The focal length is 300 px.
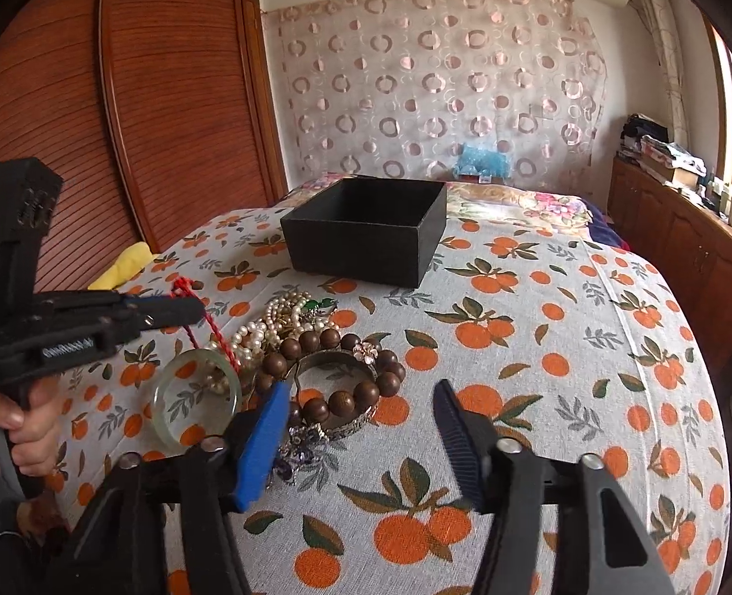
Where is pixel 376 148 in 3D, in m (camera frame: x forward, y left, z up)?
(2.008, -0.078, 1.083)

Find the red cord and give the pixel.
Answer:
(220, 341)

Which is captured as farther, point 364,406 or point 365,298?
point 365,298

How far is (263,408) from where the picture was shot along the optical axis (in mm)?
90

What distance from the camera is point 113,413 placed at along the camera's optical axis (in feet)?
0.545

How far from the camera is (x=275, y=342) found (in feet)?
0.660

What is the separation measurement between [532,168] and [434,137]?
2.323ft

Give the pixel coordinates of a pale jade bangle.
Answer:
[198, 397]

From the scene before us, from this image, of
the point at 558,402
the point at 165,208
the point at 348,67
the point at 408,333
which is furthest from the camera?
the point at 348,67

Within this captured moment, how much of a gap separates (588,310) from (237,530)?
294 millimetres

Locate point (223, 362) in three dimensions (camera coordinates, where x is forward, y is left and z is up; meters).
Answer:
(0.174, 0.090, -0.041)

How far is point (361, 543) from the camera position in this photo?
10.5 centimetres

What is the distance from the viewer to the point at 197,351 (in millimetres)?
199

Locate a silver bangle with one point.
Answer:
[348,424]

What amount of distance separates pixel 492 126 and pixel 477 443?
2.158 metres

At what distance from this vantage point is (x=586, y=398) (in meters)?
0.146

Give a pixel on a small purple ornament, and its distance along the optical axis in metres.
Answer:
(299, 451), 0.132 metres

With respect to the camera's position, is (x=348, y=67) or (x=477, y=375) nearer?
(x=477, y=375)

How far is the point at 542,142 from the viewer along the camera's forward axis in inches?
61.74

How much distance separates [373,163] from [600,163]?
1.678 m

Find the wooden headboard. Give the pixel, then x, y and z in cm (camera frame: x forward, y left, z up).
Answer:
(166,103), at (70.9, 67.7, 68.1)

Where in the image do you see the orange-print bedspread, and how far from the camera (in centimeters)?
(534,373), 17.0 centimeters

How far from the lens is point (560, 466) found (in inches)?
2.45
